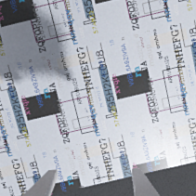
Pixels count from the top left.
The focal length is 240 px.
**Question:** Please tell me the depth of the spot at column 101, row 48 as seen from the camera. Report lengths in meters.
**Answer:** 0.212 meters

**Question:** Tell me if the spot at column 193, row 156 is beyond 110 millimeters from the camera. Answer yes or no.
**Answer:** yes

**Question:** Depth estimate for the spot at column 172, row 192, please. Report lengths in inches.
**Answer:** 8.4 inches

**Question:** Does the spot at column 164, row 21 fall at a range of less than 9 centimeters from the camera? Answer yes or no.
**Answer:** no

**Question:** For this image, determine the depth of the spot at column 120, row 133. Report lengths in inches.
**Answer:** 8.4 inches

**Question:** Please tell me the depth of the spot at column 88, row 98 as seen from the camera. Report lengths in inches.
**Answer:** 8.4 inches

